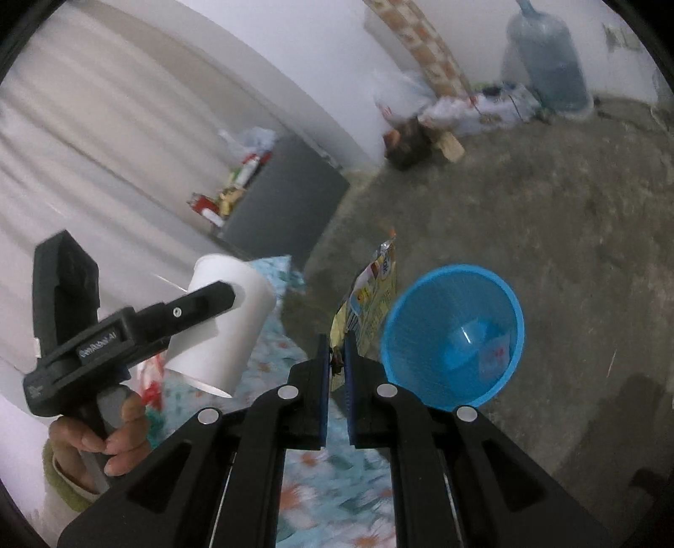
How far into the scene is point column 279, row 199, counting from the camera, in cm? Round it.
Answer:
104 centimeters
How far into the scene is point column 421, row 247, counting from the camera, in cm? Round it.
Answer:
78 centimeters
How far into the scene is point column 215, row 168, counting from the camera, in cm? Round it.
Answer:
115 centimeters
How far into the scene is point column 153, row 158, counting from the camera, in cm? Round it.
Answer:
94 centimeters
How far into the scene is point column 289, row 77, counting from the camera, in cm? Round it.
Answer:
81 centimeters
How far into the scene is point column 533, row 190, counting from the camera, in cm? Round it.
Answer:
56 centimeters
